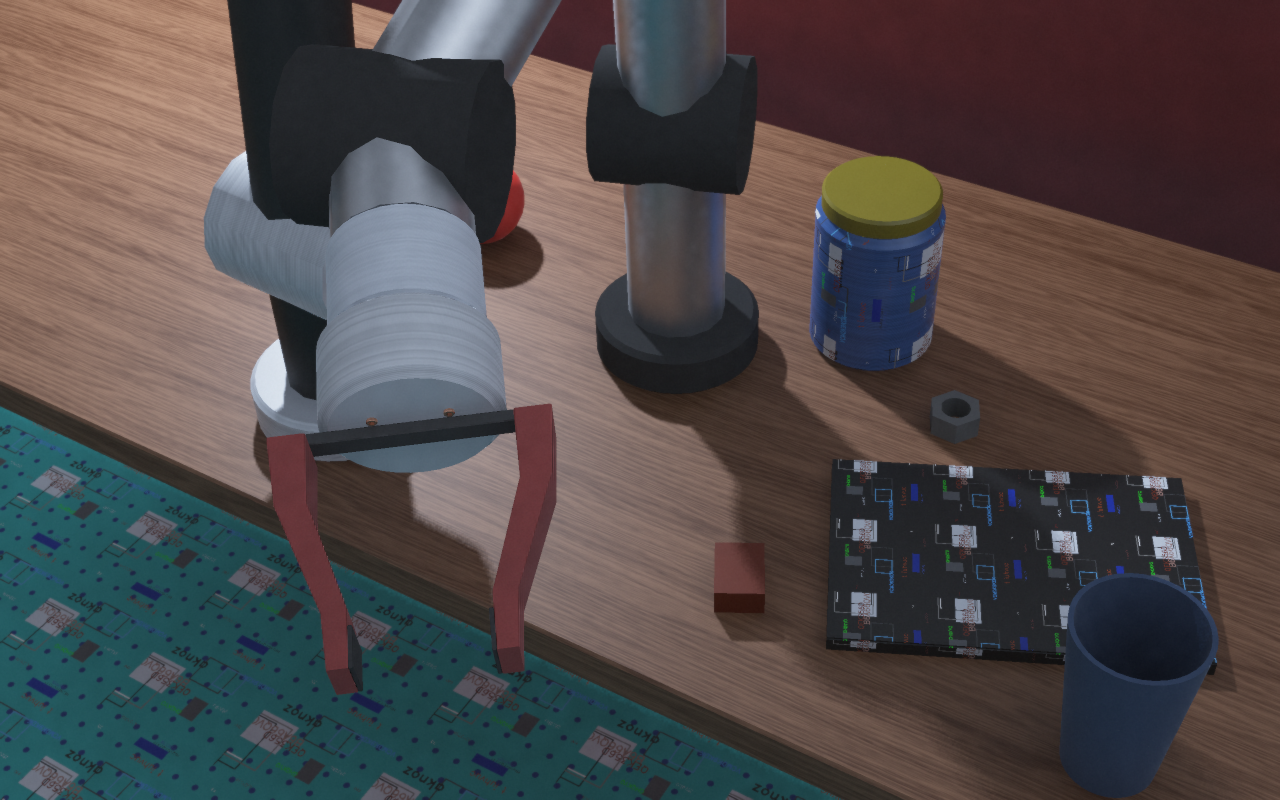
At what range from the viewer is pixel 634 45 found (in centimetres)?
101.6

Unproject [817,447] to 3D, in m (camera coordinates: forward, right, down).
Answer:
(1.130, 0.122, 0.033)

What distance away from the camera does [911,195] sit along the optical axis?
112.1 cm

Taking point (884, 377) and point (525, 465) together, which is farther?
point (884, 377)

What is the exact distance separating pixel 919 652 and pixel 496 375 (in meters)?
0.385

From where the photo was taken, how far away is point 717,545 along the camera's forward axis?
3.411 feet

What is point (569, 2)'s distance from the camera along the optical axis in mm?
1601

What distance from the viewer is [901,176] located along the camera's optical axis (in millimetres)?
1139

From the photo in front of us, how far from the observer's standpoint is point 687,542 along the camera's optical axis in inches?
42.01

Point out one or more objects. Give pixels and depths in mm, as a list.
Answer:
- cup [1118,708]: 852 mm
- block [739,578]: 1018 mm

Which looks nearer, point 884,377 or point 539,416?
point 539,416

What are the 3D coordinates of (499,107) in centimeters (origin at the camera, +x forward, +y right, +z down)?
(82.3, -7.0, -14.6)

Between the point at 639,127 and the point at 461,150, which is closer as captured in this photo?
the point at 461,150

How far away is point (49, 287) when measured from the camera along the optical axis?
1.289 m

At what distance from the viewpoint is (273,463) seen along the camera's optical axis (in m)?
0.706

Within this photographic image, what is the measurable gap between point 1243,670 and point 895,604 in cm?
20.7

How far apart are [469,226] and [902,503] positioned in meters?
0.413

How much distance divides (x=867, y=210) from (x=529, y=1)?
360 mm
